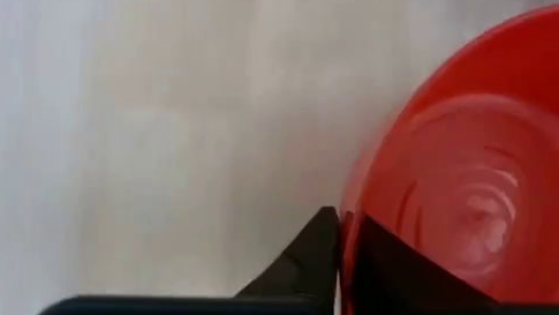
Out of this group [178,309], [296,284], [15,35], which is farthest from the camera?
[15,35]

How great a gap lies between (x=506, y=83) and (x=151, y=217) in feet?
0.38

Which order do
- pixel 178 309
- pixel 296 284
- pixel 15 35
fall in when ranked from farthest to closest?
pixel 15 35 > pixel 296 284 > pixel 178 309

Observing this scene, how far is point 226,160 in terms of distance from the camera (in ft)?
0.38

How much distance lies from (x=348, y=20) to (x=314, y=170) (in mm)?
50

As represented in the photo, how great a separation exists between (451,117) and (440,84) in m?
0.01

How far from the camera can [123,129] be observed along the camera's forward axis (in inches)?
4.45

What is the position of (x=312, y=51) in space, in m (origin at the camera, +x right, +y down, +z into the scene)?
(0.011, -0.034, 0.119)

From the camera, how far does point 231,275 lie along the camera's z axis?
11.6cm

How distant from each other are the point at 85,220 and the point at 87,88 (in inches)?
1.52

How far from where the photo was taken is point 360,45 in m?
0.12

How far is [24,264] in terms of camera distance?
110 mm

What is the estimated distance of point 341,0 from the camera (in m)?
0.12

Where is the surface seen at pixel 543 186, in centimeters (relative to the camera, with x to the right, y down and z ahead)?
(8.8, 1.0, 11.8)

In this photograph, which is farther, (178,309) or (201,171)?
(201,171)

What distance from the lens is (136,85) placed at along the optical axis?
0.372 feet

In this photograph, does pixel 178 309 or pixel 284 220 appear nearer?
pixel 178 309

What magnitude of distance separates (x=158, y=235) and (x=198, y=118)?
3.7cm

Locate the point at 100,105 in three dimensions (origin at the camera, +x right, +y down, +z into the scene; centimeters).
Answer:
(-5.2, -1.5, 11.2)

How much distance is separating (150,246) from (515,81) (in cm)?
12.0

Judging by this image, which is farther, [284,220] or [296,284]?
[284,220]

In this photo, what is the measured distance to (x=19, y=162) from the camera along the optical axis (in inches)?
4.34

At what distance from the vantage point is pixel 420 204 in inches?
4.49
